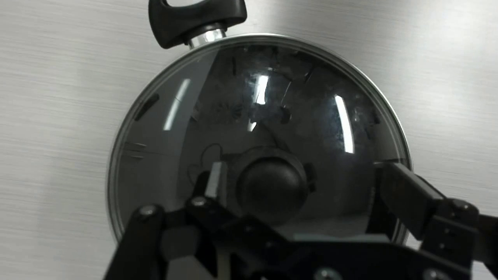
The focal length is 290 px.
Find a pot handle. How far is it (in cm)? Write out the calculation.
Pixel: (194, 21)
Edges: (150, 24), (238, 24)
Size in pixels = 238 − 150 = 88 px
True size ≈ 7.6 cm
Distance from the camera = focal length × true size / size in pixels = 290 × 7.6 / 88 = 25.0 cm
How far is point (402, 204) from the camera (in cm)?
14.1
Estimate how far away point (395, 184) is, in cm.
14.7
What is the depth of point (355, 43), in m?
0.358
